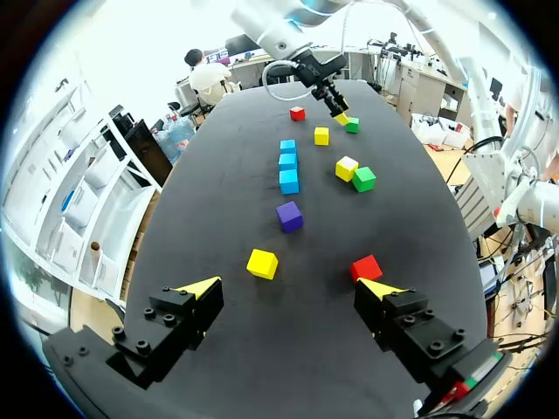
Question: Wider than 1.5 cm? I mean the small purple cube seen at (290, 216). Write 1 for yes and 0 for no.
Answer: 1

Question: When you look at this picture and think about how far things are from the camera, which would you say is nearer, the small purple cube seen at (290, 216) or the blue cube seen at (288, 176)? Use a full sentence.
Answer: When the small purple cube seen at (290, 216) and the blue cube seen at (288, 176) are compared by distance to the camera, the closer is the small purple cube.

Question: Order the red cube seen at (365, 268) and the green cube seen at (363, 179) by distance to the camera: which is closest? Use a full sentence.
Answer: In the comparison between the red cube seen at (365, 268) and the green cube seen at (363, 179), the closer to the camera is the red cube.

